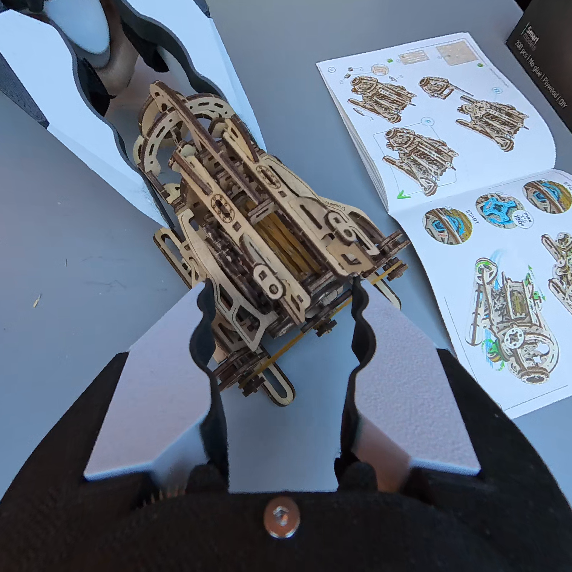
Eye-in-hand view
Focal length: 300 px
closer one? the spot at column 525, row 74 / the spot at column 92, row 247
the spot at column 92, row 247

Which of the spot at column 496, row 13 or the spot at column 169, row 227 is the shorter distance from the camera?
the spot at column 169, row 227

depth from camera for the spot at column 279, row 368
0.170 meters

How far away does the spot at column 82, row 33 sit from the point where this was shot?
0.163 meters

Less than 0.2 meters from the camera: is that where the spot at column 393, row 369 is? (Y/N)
Y

